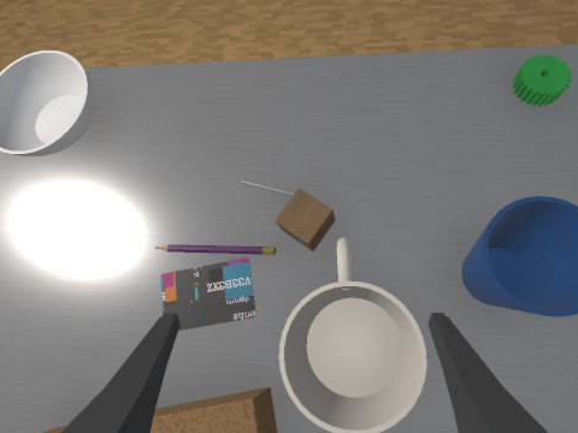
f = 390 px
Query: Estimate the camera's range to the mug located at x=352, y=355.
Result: about 31.3 cm
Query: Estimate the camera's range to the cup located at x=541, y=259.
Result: about 28.1 cm
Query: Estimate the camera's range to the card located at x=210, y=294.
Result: about 35.2 cm
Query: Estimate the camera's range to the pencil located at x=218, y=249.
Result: about 35.6 cm
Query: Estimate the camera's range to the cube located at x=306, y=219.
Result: about 31.9 cm
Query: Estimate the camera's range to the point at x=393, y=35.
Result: about 113.7 cm
